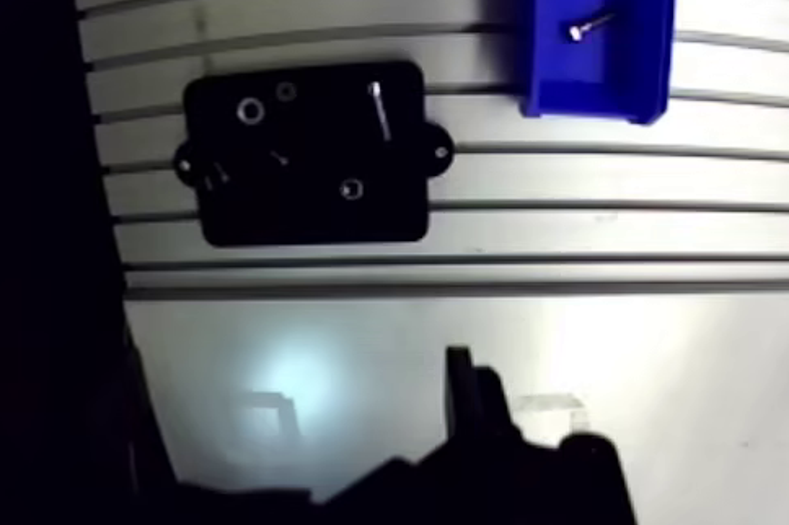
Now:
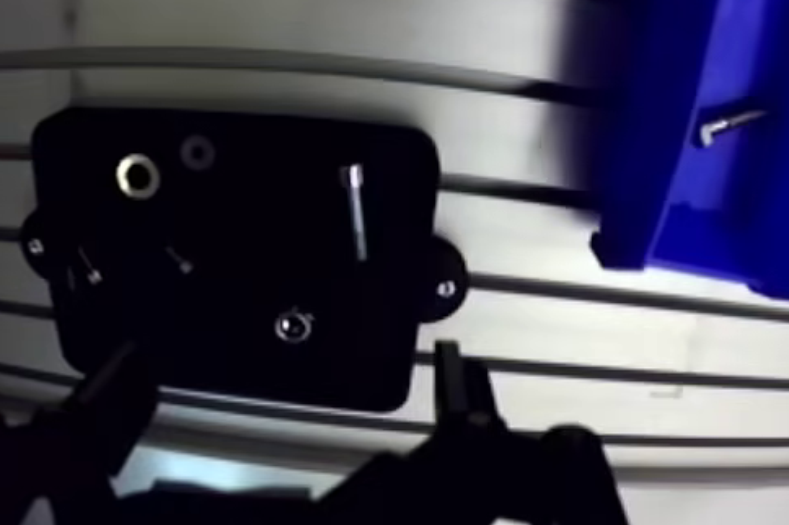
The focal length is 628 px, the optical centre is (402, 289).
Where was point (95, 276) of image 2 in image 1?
[225, 178]
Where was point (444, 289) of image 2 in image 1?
[439, 152]
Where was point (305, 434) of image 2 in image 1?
[368, 276]
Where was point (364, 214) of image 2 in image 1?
[385, 111]
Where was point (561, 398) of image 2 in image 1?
[534, 227]
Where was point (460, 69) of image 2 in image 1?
[427, 24]
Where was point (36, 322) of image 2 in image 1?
[184, 223]
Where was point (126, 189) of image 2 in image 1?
[243, 120]
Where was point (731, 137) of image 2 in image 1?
[598, 33]
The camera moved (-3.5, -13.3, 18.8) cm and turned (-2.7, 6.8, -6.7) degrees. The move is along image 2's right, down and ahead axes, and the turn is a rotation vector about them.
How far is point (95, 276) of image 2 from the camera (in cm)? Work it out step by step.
Match in image 1: (225, 178)
Lens distortion: too large to triangulate
Depth: about 30.2 cm
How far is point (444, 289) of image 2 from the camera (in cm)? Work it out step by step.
Match in image 1: (439, 152)
Lens distortion: small
With the camera's turn undone = (439, 152) rotated by (2.7, -6.8, 6.7) degrees = (382, 122)
Disparity in y = 122 - 289 = -167 px
Pixels from centre = 122 - 289 = -167 px
Depth = (focal length * move down - pixels from centre * move ahead) / disparity = (628 * (-13.3) - (-167) * 18.8) / (-167) = (-8352.4 - (-3139.6)) / (-167) = -5212.8 / (-167) = 31.2 cm
